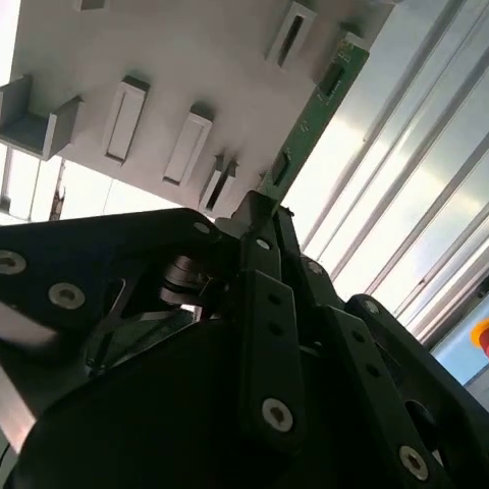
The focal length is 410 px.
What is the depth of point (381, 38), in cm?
25.7
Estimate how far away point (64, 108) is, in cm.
25.6
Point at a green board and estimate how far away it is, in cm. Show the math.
Location: (348, 60)
Opposite edges: (271, 197), (356, 45)
Size in pixels = √((356 - 271)² + (197 - 45)²) = 174 px
True size ≈ 6.6 cm
Depth = focal length · true size / size in pixels = 410 · 6.6 / 174 = 15.6 cm
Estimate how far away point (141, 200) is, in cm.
32.3
